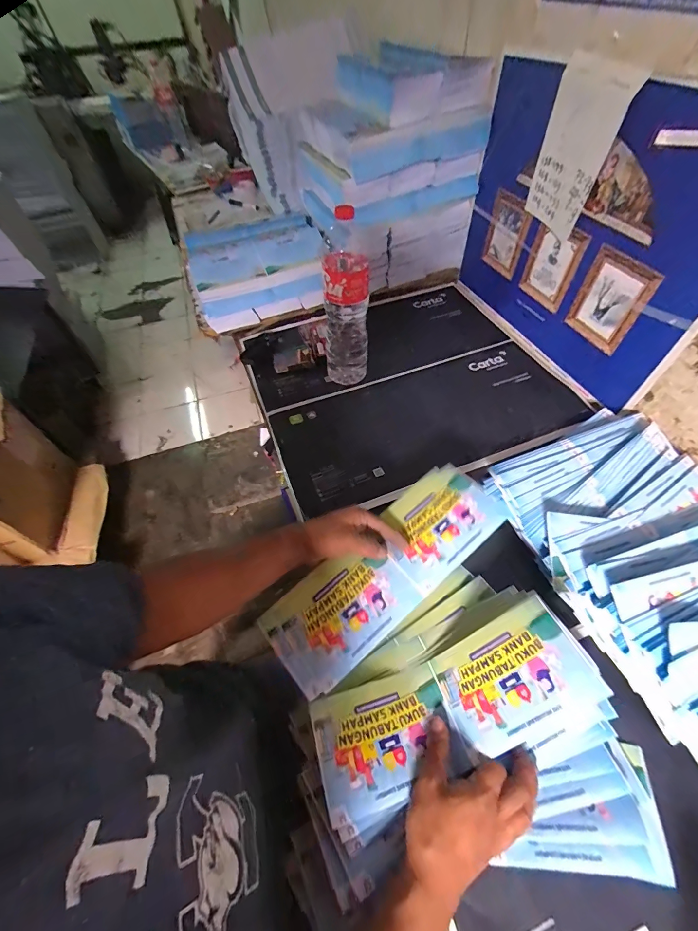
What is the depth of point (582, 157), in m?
0.587
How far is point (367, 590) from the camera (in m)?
0.433
